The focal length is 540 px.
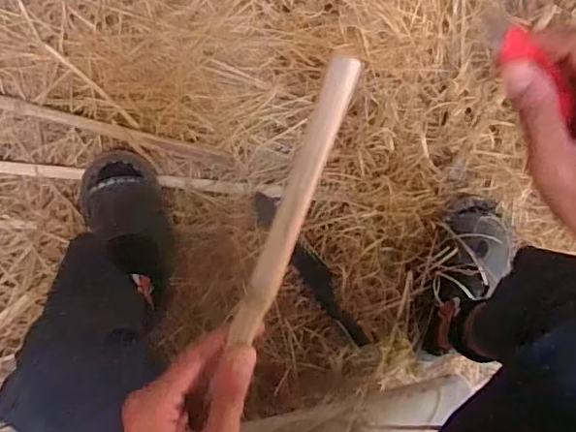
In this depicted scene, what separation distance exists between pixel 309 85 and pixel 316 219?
0.22 metres

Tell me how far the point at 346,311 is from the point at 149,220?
1.129ft

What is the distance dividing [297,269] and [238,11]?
0.42 metres

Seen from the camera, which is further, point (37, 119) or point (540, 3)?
point (540, 3)

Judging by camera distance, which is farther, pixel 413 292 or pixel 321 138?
pixel 413 292

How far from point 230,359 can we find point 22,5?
0.77m

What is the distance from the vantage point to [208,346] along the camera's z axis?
0.35m

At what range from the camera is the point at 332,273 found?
862 mm

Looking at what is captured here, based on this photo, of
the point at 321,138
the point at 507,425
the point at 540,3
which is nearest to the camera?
the point at 321,138

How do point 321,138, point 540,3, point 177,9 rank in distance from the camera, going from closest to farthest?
point 321,138
point 177,9
point 540,3

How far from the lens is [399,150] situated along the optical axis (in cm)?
90.2

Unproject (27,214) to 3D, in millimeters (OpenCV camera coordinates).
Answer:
(-435, -2, 908)

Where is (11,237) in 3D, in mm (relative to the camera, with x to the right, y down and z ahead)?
(-455, 36, 894)

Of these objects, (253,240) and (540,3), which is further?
(540,3)

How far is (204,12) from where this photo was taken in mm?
854

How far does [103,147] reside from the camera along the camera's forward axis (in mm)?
908

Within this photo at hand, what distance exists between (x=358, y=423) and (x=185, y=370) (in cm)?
40.3

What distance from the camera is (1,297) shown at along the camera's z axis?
891 mm

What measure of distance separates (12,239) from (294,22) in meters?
0.58

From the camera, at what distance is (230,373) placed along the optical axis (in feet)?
1.12

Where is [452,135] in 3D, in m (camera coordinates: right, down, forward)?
(0.281, -0.138, 0.928)

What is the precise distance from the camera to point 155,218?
870mm

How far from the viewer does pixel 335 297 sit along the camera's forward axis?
86.3 cm
